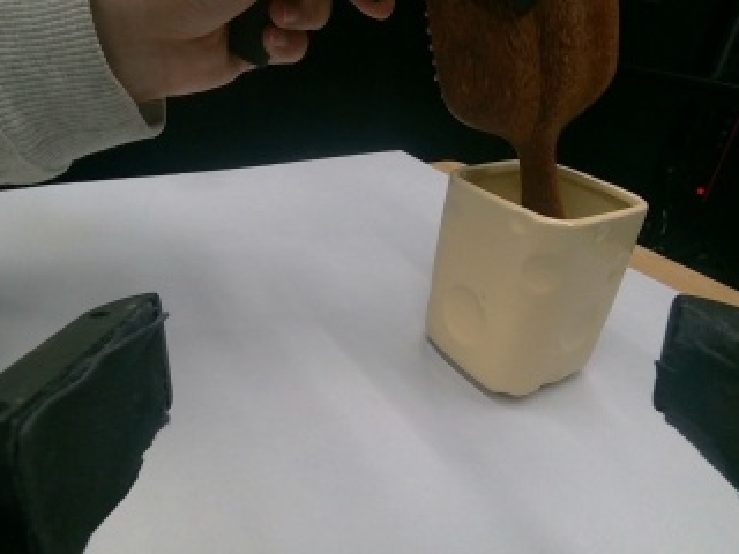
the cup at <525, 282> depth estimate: 23.8cm.
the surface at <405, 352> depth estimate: 31.1cm.
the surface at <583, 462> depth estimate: 24.6cm.
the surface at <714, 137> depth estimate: 169.6cm.
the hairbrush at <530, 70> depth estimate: 22.6cm.
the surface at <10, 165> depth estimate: 24.0cm.
